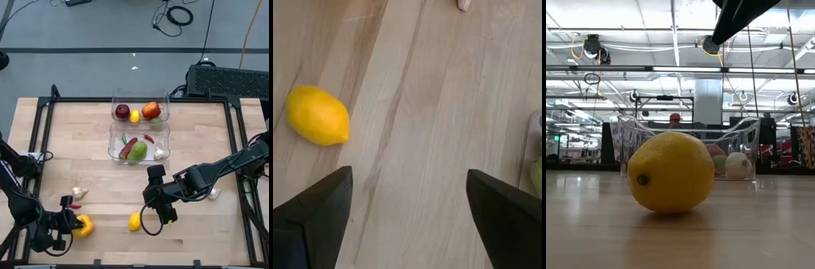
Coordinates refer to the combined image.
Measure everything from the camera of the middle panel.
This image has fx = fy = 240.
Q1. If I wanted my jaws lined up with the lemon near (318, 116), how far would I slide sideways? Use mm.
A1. left: 76 millimeters

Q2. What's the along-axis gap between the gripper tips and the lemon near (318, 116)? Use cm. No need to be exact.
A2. 12 centimeters

